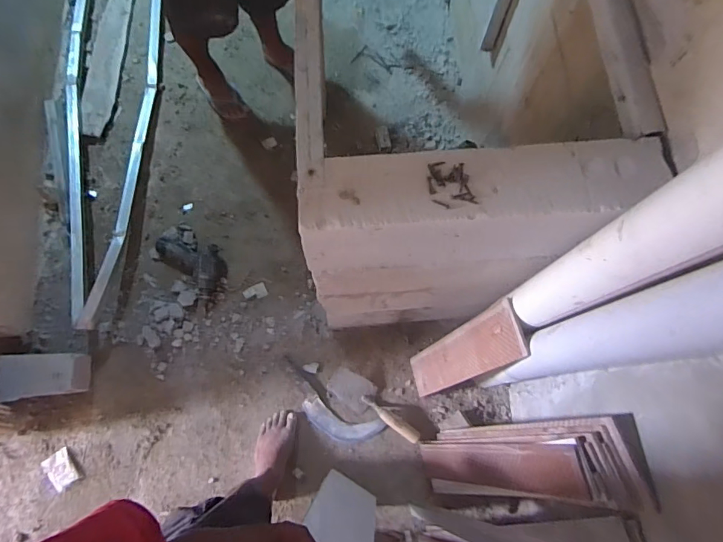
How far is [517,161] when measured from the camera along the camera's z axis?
0.58 m

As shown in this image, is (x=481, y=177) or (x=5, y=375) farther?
(x=5, y=375)

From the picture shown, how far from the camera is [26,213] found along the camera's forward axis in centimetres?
137.3

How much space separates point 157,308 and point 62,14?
48.36 inches

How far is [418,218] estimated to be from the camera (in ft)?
1.83

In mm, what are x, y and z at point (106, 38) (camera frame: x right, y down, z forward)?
(-969, -881, 1664)

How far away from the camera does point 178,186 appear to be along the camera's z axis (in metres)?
1.52

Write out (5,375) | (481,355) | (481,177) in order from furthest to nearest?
(5,375), (481,355), (481,177)

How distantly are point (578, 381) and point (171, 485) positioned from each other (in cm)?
112.4

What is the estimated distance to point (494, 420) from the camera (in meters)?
1.29

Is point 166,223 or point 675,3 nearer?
point 675,3

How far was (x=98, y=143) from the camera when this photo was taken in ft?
5.05

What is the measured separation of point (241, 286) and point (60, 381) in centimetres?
57.7

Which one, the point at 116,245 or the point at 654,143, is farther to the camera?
the point at 116,245

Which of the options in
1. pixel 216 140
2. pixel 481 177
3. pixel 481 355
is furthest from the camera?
pixel 216 140

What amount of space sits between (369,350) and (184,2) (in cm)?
108.7

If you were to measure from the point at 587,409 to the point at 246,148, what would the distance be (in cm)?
132.0

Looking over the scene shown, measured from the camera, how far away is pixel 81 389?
1.30 metres

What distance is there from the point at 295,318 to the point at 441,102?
3.133ft

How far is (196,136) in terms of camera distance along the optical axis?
157.8 centimetres

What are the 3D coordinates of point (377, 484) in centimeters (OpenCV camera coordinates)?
(4.5, 61.4, 126.2)

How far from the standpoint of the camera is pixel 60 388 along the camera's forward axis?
4.220 feet

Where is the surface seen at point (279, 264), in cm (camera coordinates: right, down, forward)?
(-26.4, -2.2, 140.9)
